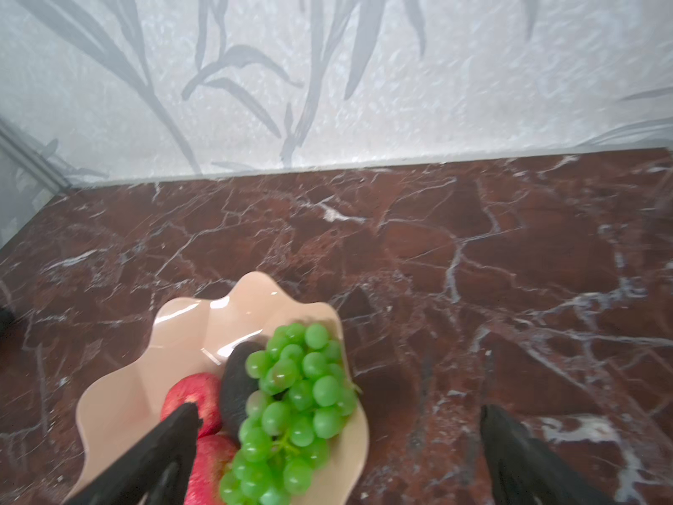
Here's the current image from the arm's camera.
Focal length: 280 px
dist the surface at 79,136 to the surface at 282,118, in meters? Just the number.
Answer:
0.447
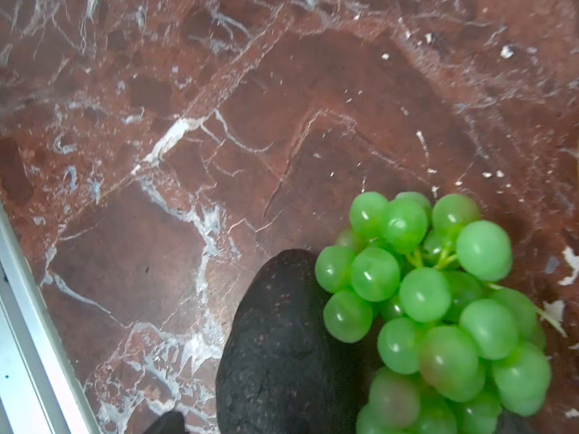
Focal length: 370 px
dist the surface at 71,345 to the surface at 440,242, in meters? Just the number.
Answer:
0.209
